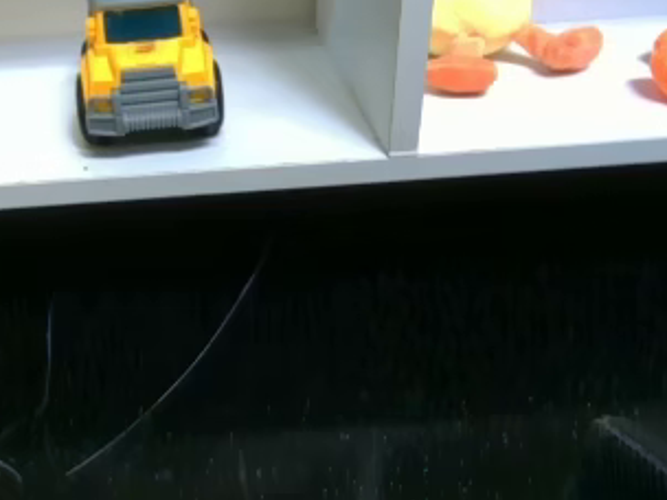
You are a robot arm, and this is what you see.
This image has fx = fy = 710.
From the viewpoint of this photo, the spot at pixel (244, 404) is 31.4 cm away.
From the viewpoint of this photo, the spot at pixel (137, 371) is 32.5 cm away.
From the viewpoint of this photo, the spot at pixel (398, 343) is 35.4 cm away.
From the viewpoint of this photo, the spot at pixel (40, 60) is 39.1 cm away.
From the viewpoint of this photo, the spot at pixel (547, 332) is 36.9 cm away.
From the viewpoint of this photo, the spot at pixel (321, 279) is 39.4 cm away.
